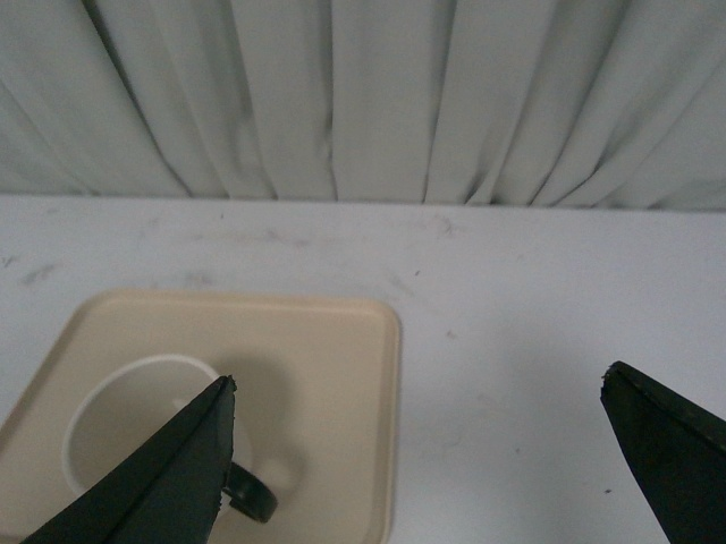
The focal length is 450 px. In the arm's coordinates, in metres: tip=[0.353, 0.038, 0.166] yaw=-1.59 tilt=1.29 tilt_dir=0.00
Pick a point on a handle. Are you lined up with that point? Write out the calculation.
Handle: at (252, 498)
Where the gripper would land, going straight down: below the image
Error right in the image ≈ -0.080 m
Error up in the image ≈ 0.033 m
Image right, in the arm's axes = (cos(yaw), sin(yaw)) = (cos(-1.59), sin(-1.59)) = (-0.019, -1.000)
Image up, in the arm's axes = (-sin(yaw), cos(yaw)) = (1.000, -0.019)
Move = error right · image right + error up · image up = -0.080 · (-0.019, -1.000) + 0.033 · (1.000, -0.019) = (0.035, 0.079) m
Goal = tip + move = (0.353, 0.038) + (0.035, 0.079) = (0.388, 0.117) m
Length of the move = √(0.035² + 0.079²) = 0.086 m
Lined up (within 0.02 m)? 0.086 ≥ 0.02, so no
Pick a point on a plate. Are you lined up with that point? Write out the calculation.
Plate: at (329, 364)
Where the gripper would land, going straight down: below the image
Error right in the image ≈ -0.048 m
Error up in the image ≈ 0.164 m
Image right, in the arm's axes = (cos(yaw), sin(yaw)) = (cos(-1.59), sin(-1.59)) = (-0.019, -1.000)
Image up, in the arm's axes = (-sin(yaw), cos(yaw)) = (1.000, -0.019)
Move = error right · image right + error up · image up = -0.048 · (-0.019, -1.000) + 0.164 · (1.000, -0.019) = (0.165, 0.045) m
Goal = tip + move = (0.353, 0.038) + (0.165, 0.045) = (0.518, 0.083) m
Length of the move = √(0.165² + 0.045²) = 0.171 m
Lined up (within 0.02 m)? 0.171 ≥ 0.02, so no
